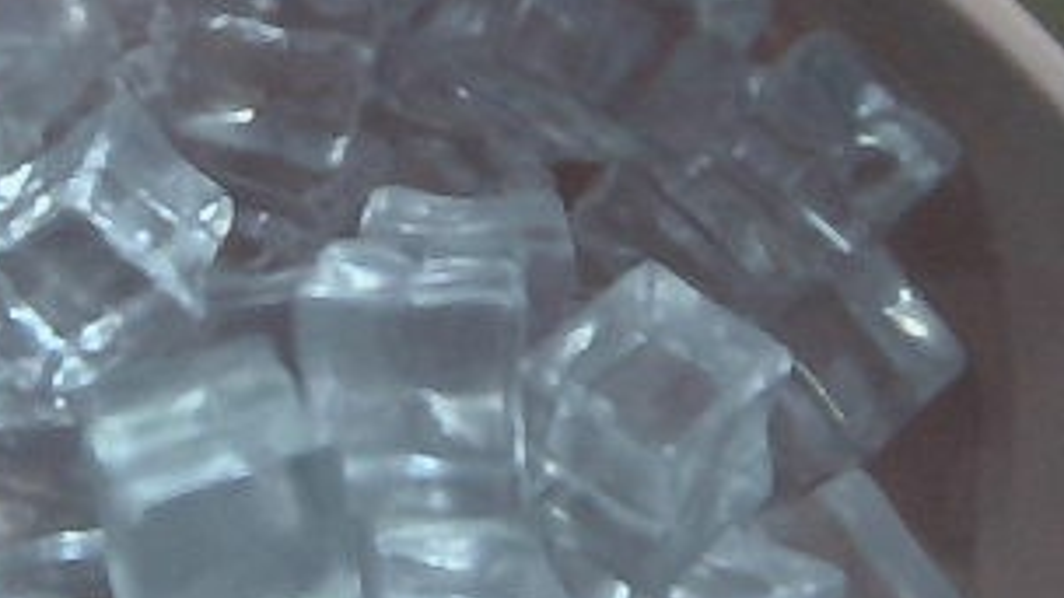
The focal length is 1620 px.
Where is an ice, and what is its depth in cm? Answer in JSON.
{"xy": [649, 393], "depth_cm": 16.4}
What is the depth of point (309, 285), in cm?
16.0
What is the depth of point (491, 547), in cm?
16.9
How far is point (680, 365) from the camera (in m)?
0.166
